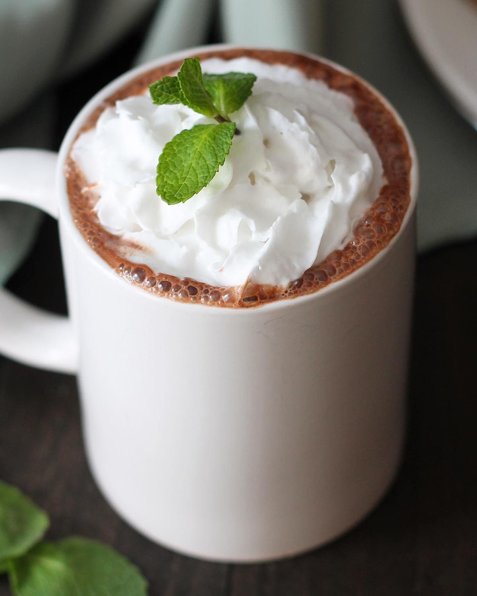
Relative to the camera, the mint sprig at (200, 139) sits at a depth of 0.282 m.
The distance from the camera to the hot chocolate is 0.274 m.
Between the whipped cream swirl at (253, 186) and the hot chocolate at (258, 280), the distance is 0.024 m.
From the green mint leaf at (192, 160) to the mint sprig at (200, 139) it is 0.012 m.
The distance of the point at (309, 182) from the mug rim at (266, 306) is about 0.032 m.
